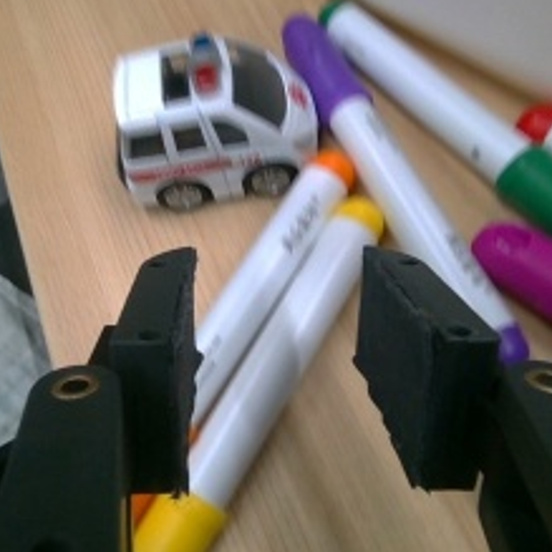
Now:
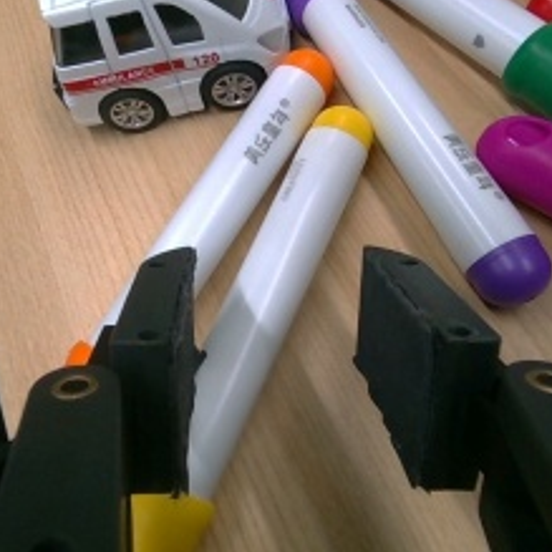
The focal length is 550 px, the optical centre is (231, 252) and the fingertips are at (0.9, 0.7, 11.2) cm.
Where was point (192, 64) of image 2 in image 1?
[238, 164]
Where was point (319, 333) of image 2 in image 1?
[332, 381]
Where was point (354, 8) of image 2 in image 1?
[373, 120]
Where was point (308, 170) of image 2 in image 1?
[328, 252]
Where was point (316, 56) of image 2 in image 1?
[340, 157]
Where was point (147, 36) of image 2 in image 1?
[202, 141]
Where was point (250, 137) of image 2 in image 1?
[286, 227]
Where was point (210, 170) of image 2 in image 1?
[252, 254]
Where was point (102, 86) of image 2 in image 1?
[161, 178]
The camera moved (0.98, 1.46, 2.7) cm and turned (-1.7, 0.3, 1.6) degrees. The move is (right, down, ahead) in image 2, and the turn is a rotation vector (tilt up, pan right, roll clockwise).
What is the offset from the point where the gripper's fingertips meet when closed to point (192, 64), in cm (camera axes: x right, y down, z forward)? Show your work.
Same point in image 1: (238, 164)
Lens distortion: small
With the camera's turn undone = (238, 164) rotated by (1.7, -0.3, -1.6) degrees = (232, 147)
Disparity in y = 147 - 64 = 83 px
Pixels from centre = 147 - 252 = -105 px
Depth = (focal length × move down - pixels from centre × move ahead) / disparity = (550 × 1.46 - (-105) × 2.7) / 83 = (803 - (-283.5)) / 83 = 1086.5 / 83 = 13.1 cm
Right of the camera = (x - centre x) × depth / focal length = (192 - 231) × 13.1 / 550 = -0.9 cm
Down from the camera = (y - centre y) × depth / focal length = (64 - 252) × 13.1 / 550 = -4.5 cm
From the fingertips = (right, down, depth) - fingertips = (-0.9, -4.5, 13.1) - (0.9, 0.7, 11.2) = (-1.8, -5.2, 1.9) cm
Would the fingertips close on that exact spot? no
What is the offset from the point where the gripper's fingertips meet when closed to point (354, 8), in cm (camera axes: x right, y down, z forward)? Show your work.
Same point in image 1: (373, 120)
Lens distortion: small
With the camera's turn undone = (373, 120) rotated by (1.7, -0.3, -1.6) degrees = (367, 99)
Disparity in y = 99 - 8 = 91 px
Pixels from centre = 99 - 252 = -153 px
Depth = (focal length × move down - pixels from centre × move ahead) / disparity = (550 × 1.46 - (-153) × 2.7) / 91 = (803 - (-413.1)) / 91 = 1216.1 / 91 = 13.4 cm
Right of the camera = (x - centre x) × depth / focal length = (354 - 231) × 13.4 / 550 = 3.0 cm
Down from the camera = (y - centre y) × depth / focal length = (8 - 252) × 13.4 / 550 = -5.9 cm
From the fingertips = (right, down, depth) - fingertips = (3.0, -5.9, 13.4) - (0.9, 0.7, 11.2) = (2.1, -6.6, 2.2) cm
Would the fingertips close on that exact spot? no
